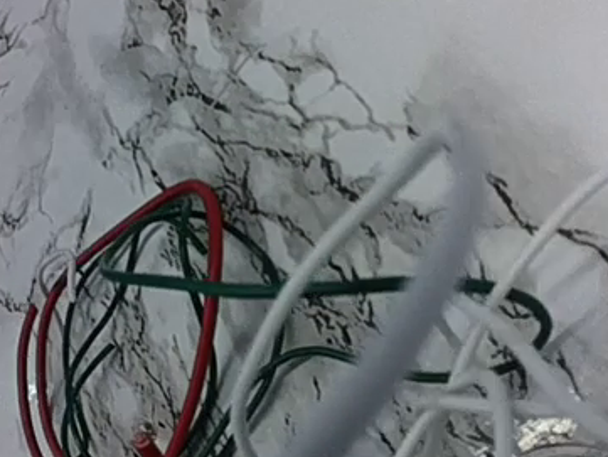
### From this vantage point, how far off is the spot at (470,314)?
Approx. 10.8 cm.

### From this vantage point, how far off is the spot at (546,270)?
Approx. 10.3 cm.

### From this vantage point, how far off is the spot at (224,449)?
Approx. 12.9 cm.

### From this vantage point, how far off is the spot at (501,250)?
Approx. 10.8 cm.

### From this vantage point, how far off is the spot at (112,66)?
Approx. 19.3 cm.

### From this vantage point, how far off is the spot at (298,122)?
Approx. 14.1 cm.

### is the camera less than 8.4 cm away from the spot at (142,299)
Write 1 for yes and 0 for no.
0

